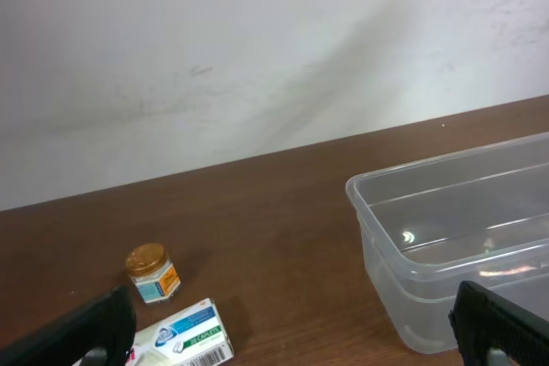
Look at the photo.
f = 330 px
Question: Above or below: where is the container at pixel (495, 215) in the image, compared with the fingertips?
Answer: above

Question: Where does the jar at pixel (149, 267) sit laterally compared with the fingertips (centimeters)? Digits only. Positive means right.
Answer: -14.0

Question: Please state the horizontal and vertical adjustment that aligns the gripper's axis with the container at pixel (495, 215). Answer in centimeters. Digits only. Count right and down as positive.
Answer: [+21.0, +11.0]

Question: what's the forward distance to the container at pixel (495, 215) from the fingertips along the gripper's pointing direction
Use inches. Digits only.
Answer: 9.0

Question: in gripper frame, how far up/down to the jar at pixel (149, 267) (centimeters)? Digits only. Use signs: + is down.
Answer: +13.8

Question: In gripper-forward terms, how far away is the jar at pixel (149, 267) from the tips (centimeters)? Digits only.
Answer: 17.5

